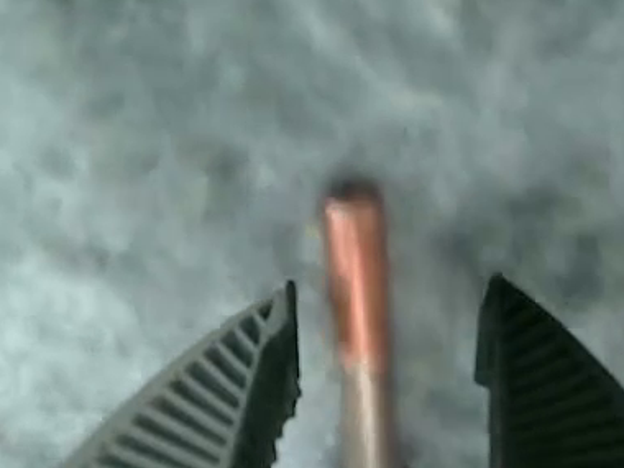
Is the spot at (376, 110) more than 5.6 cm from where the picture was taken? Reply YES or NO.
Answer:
YES.
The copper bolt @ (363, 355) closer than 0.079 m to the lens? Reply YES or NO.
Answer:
NO.
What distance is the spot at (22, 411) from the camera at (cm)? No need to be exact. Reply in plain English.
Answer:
The estimated depth of the spot at (22, 411) from the camera is 14 cm.
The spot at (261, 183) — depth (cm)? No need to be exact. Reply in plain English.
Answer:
Seen from the camera, the spot at (261, 183) lies at a depth of 12 cm.
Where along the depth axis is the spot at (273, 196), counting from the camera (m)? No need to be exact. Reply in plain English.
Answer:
Relative to the camera, the spot at (273, 196) sits at a depth of 0.12 m.
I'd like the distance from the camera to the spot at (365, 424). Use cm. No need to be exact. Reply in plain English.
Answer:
The spot at (365, 424) appears at a camera distance of 14 cm.
